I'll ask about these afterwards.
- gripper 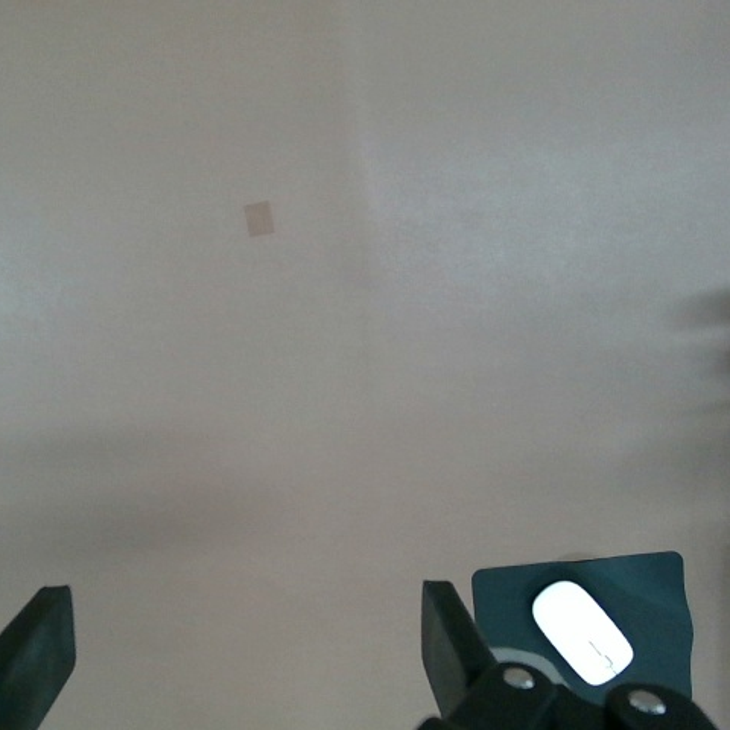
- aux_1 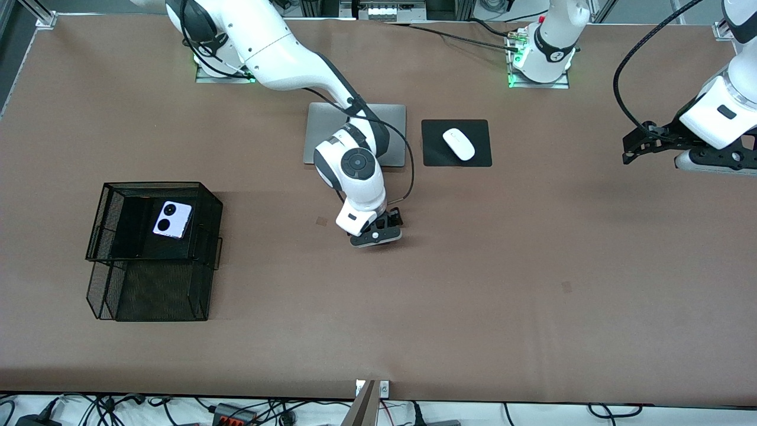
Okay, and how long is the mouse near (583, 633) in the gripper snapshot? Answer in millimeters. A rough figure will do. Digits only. 103
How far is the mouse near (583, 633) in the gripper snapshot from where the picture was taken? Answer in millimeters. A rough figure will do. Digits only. 553
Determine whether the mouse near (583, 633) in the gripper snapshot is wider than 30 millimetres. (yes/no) Yes
